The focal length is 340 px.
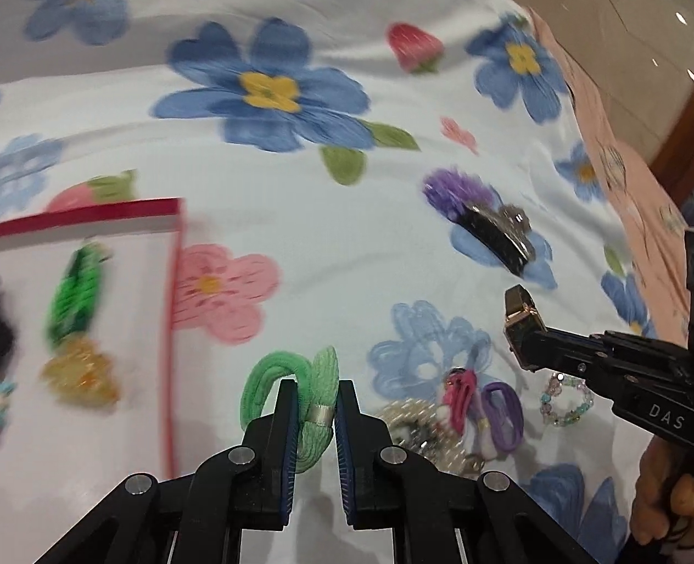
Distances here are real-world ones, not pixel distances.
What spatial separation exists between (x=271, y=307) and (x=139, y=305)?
0.087 m

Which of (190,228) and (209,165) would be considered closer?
(190,228)

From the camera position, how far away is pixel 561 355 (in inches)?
6.24

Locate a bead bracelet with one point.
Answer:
(566, 408)

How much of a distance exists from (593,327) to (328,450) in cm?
34.1

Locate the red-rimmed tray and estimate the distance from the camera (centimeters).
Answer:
(174, 295), 19.5 centimeters

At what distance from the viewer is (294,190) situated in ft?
0.932

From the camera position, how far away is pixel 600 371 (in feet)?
0.451

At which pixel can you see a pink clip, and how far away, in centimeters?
(459, 391), 19.9 centimeters

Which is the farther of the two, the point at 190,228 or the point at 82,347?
the point at 190,228

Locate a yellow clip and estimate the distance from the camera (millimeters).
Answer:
[80, 378], 129 millimeters

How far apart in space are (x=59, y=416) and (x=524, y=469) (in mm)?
295

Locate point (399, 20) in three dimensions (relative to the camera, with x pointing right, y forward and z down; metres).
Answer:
(0.100, 0.443, -0.442)

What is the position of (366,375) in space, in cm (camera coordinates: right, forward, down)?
(1.2, 20.3, 5.7)

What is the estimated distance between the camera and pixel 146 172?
0.797ft

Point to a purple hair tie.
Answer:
(503, 422)

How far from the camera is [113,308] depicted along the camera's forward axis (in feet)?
0.583

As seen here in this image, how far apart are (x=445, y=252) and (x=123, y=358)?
0.881ft

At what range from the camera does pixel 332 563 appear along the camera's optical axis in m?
0.124

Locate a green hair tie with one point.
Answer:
(303, 389)

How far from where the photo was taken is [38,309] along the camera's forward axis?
158 mm

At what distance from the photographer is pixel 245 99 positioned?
0.355 m
